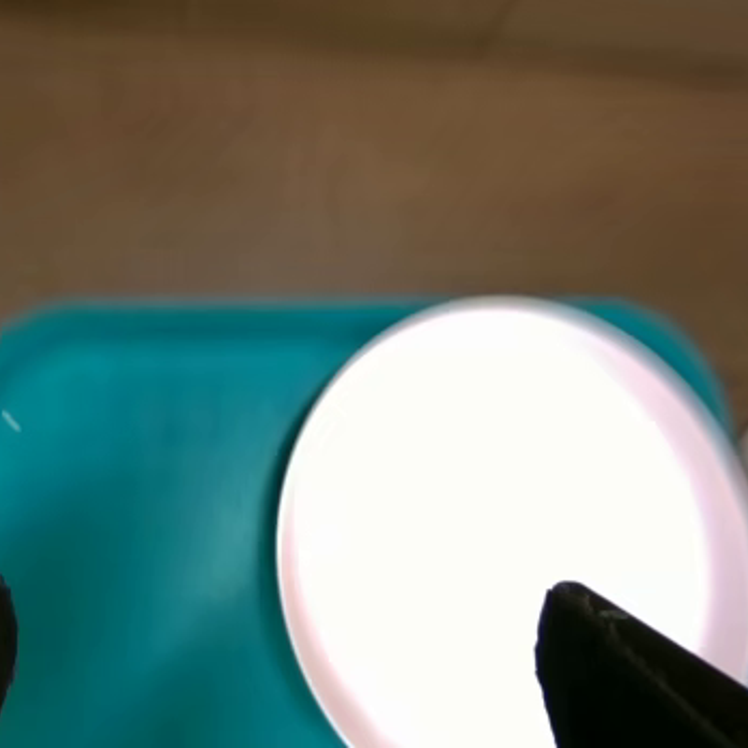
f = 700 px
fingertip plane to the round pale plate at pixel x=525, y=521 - 5.7in
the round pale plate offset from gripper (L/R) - Right by 3.8in
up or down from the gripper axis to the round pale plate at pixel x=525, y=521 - Down
